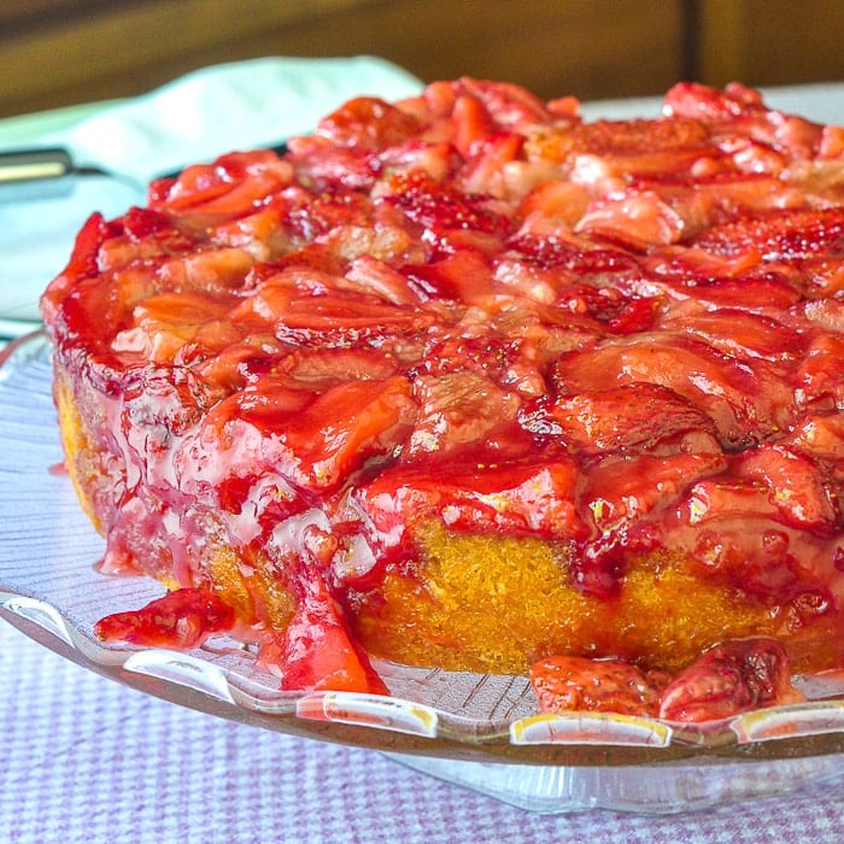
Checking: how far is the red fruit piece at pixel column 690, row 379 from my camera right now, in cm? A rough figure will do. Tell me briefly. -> 43 centimetres from the camera.
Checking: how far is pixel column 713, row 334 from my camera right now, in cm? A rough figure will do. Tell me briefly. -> 45 centimetres from the camera.
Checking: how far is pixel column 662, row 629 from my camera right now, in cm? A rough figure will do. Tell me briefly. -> 42 centimetres from the camera.
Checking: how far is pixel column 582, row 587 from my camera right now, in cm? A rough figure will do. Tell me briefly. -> 42 centimetres from the camera.
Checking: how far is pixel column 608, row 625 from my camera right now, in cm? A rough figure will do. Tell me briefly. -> 42 centimetres from the camera.
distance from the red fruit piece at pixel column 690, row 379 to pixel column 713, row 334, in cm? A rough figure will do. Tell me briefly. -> ~2 centimetres
